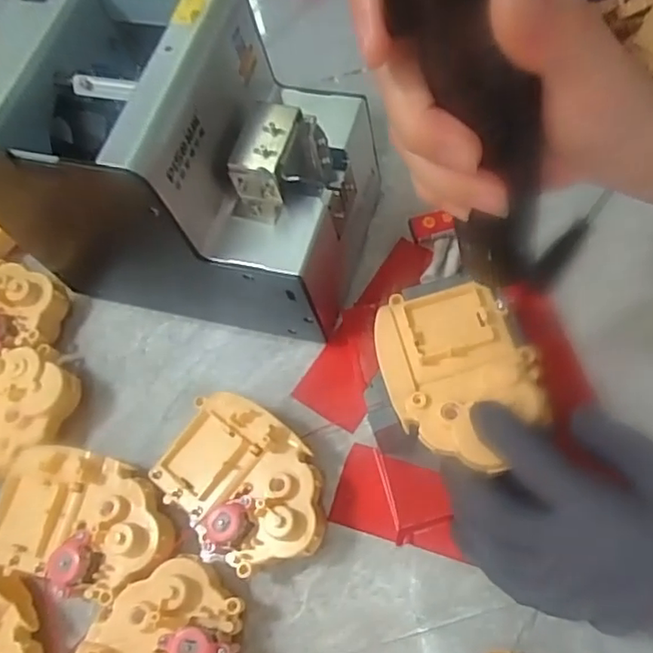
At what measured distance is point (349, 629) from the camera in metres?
0.301

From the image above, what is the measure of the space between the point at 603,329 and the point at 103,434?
31.7 cm

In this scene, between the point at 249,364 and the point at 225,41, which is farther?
the point at 249,364

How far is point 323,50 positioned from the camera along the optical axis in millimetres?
502

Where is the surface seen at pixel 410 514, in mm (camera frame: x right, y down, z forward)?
(47, 104, 317)

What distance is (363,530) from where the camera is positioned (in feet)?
1.053

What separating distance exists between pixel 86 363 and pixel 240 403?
0.436 ft

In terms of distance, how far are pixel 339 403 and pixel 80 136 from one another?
21.2cm

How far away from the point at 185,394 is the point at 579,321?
0.824ft

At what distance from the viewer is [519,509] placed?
0.841 feet

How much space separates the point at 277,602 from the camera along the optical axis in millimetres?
314

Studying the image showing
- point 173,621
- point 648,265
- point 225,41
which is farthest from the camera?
point 648,265

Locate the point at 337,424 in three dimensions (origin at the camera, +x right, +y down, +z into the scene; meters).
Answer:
(0.007, 0.059, 0.352)

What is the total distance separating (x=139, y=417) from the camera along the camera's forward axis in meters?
0.385

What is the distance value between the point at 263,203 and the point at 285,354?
0.097m

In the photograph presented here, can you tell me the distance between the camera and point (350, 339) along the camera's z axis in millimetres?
375

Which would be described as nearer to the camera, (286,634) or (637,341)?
(286,634)

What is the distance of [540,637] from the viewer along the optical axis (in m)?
0.278

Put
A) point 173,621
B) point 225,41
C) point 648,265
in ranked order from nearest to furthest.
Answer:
point 173,621
point 225,41
point 648,265

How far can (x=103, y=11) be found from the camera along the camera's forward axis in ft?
1.171

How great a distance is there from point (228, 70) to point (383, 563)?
0.272 metres

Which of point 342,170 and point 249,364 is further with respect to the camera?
point 249,364

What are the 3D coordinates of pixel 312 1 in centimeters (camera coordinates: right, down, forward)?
(-0.8, -27.0, 53.0)
